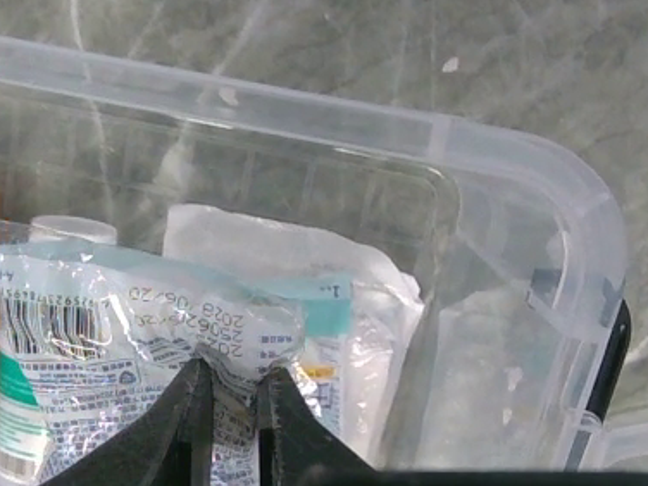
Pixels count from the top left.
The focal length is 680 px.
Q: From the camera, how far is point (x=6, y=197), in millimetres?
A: 250 mm.
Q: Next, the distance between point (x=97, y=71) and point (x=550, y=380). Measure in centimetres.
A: 10 cm.
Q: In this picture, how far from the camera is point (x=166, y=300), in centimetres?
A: 14 cm.
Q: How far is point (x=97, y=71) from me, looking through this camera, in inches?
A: 5 in.
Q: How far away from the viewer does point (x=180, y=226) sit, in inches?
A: 10 in.
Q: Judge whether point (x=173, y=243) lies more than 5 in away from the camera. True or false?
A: True.
